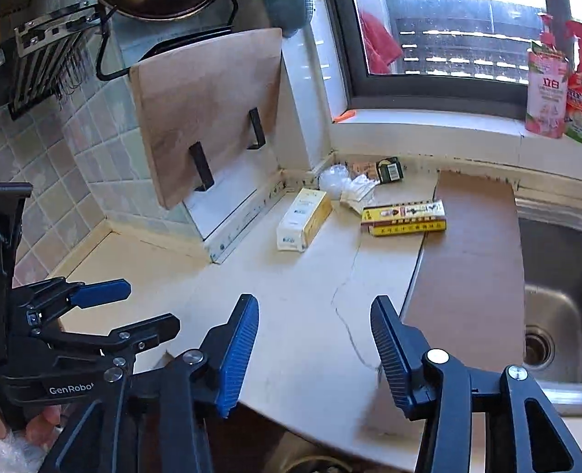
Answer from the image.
- farthest of pixel column 264, row 416 and pixel column 451, row 198: Pixel column 451, row 198
- depth margin pixel column 285, row 83 over pixel column 348, row 454: 30cm
- pixel column 318, row 65 camera distance: 59cm
- depth at pixel column 289, row 174: 69cm
- camera depth of pixel column 304, row 377: 34cm
- real distance pixel column 289, row 174 to pixel column 264, row 416: 54cm
- range pixel column 348, row 454 to pixel column 285, row 83: 66cm
